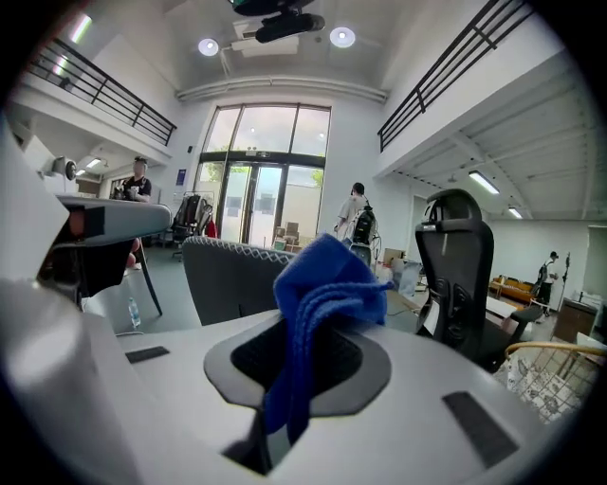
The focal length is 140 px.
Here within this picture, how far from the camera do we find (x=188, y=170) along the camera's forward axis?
298.8cm

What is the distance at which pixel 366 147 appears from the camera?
290.9 centimetres

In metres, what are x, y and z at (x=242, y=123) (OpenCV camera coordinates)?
(-1.734, -3.295, 3.140)

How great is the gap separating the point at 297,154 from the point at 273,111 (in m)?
1.624

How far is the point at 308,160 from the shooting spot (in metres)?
3.199

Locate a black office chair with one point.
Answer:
[457,276]

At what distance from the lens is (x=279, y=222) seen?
338.9cm

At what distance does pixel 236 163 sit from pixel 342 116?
2.949 m

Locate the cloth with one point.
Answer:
[317,303]

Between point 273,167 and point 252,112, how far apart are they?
6.403 feet

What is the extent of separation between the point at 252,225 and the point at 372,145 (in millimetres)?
3549

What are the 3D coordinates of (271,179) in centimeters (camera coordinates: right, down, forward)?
(-80.9, -153.2, 331.9)

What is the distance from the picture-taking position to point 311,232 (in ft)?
11.125

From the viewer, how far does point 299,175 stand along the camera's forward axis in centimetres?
328.1

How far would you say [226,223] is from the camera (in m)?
3.432

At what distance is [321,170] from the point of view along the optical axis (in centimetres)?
325.5
